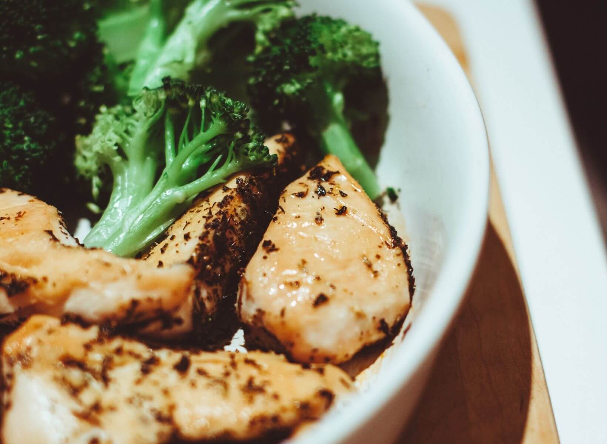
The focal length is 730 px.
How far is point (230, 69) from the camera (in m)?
0.240
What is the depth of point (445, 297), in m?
0.150
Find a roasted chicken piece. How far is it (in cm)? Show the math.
Pixel: (326, 272)
Edge pixels: (306, 361), (344, 168)
Apparent span = sqrt((344 - 306)**2 + (361 - 168)**2) = 197 px
Physical span ~ 4.8 cm
Depth = focal length * physical span / apparent span = 730 * 4.8 / 197 = 17.8 cm
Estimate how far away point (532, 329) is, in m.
0.195
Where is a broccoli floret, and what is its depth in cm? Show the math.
Pixel: (171, 147)
Edge pixels: (86, 238), (240, 102)
Apparent span = sqrt((240 - 86)**2 + (238 - 102)**2) = 205 px
Physical span ~ 5.7 cm
Depth = focal length * physical span / apparent span = 730 * 5.7 / 205 = 20.3 cm
